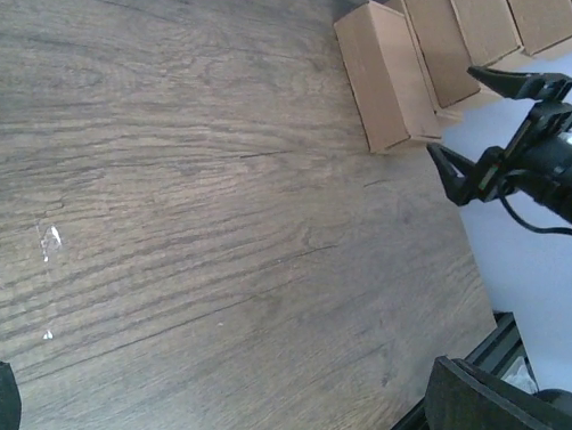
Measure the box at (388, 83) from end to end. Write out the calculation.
Physical span ~ 17.9 cm
Edge pixels: (364, 5), (406, 142)
Apparent span = sqrt((406 - 364)**2 + (142 - 5)**2) = 143 px
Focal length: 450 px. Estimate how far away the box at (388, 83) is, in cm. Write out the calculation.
Depth = focal length * physical span / apparent span = 450 * 17.9 / 143 = 56.3 cm
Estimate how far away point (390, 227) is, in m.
0.543
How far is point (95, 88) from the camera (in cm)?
33.5
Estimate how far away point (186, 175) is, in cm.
36.8
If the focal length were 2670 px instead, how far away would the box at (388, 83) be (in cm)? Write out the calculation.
Depth = focal length * physical span / apparent span = 2670 * 17.9 / 143 = 334.2 cm
